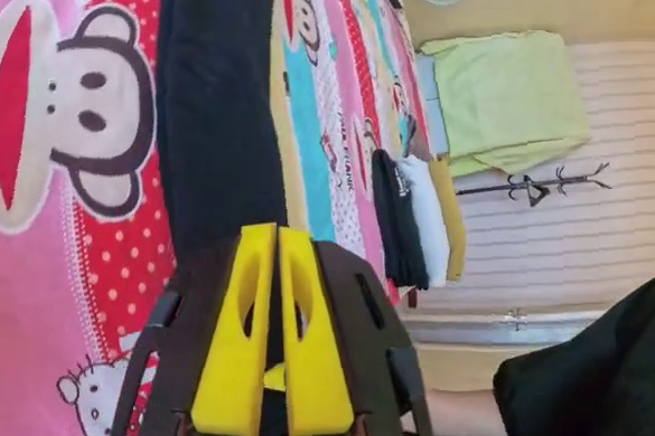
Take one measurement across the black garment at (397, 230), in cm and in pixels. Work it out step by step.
Real size ≈ 28.9 cm
Endpoints: (381, 150), (409, 286)
Size in the image = √((409 - 381)² + (286 - 150)²) = 139 px
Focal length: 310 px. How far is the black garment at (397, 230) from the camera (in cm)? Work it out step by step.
Distance from the camera = focal length × real size / size in the image = 310 × 28.9 / 139 = 64.5 cm
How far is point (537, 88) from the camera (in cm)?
142.2
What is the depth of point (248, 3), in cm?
30.9
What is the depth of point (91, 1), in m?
0.179
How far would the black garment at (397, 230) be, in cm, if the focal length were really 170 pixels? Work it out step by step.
Distance from the camera = focal length × real size / size in the image = 170 × 28.9 / 139 = 35.3 cm
